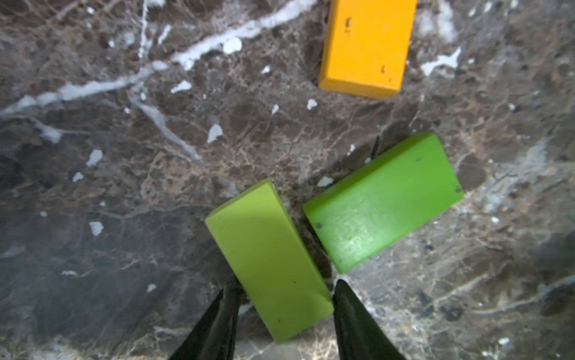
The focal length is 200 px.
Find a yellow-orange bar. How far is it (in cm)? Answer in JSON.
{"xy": [363, 47], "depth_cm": 7.4}
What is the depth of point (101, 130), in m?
0.089
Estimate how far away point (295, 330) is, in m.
0.088
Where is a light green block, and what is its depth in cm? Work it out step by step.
Pixel: (268, 250)
Endpoints: (235, 197), (309, 326)
Size in pixels = √((309 − 235)² + (326 − 197)²) = 149 px
Real size ≈ 6.2 cm
Depth = focal length × real size / size in pixels = 200 × 6.2 / 149 = 8.3 cm
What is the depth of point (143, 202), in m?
0.093
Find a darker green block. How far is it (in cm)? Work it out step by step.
Pixel: (382, 203)
Endpoints: (320, 239), (447, 159)
Size in pixels = √((447 − 320)² + (239 − 159)²) = 150 px
Real size ≈ 5.9 cm
Depth = focal length × real size / size in pixels = 200 × 5.9 / 150 = 7.9 cm
